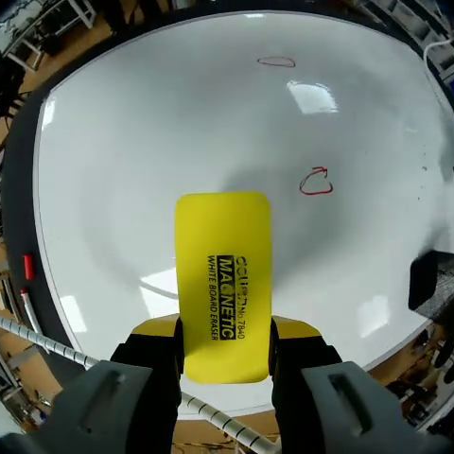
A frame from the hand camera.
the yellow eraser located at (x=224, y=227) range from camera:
3.5 inches
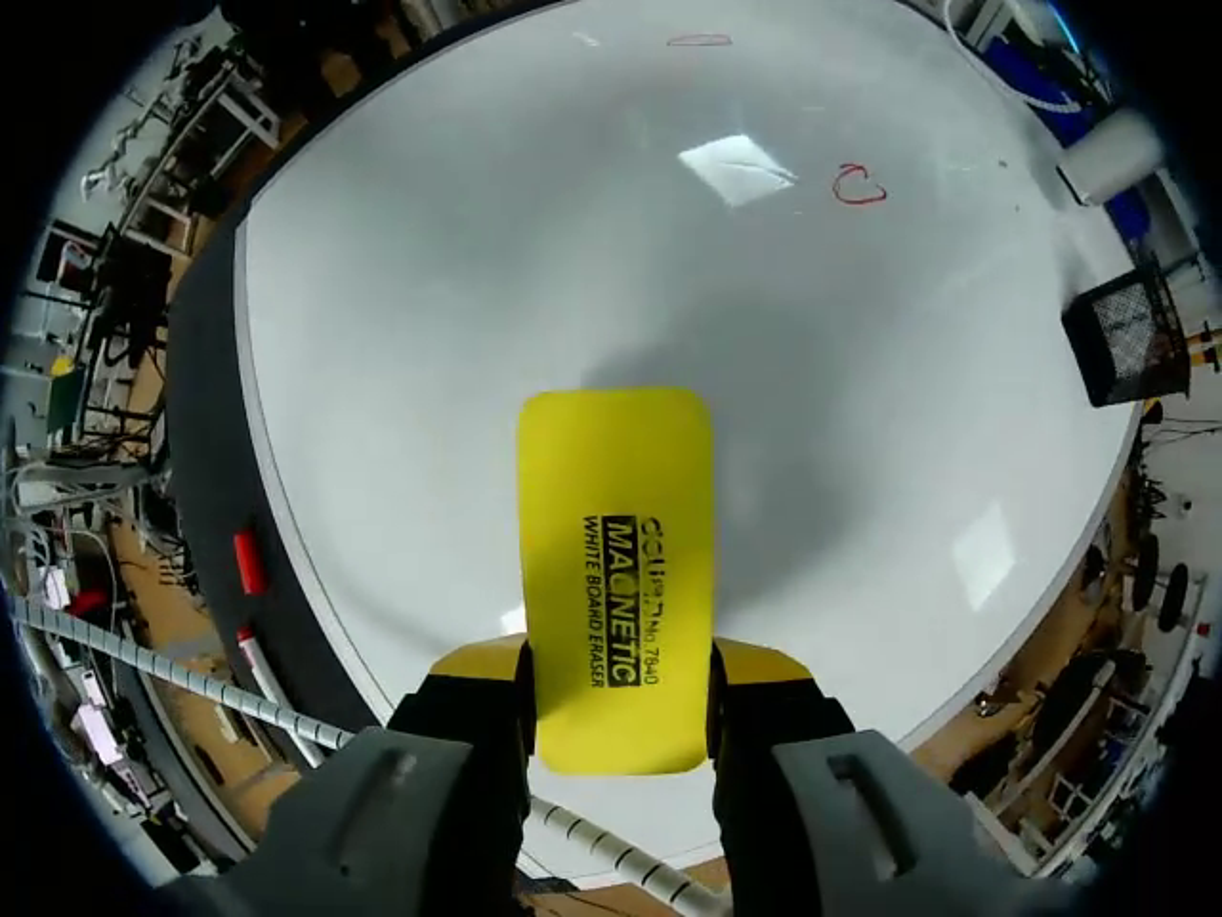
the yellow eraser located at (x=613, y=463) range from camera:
3.5 inches
